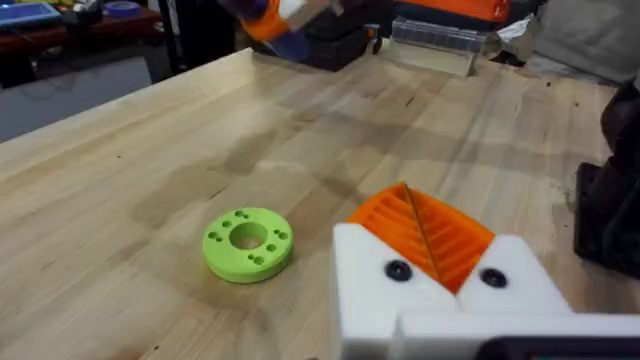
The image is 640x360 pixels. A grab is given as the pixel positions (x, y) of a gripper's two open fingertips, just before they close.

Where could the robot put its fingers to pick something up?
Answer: [[248, 247], [302, 241]]

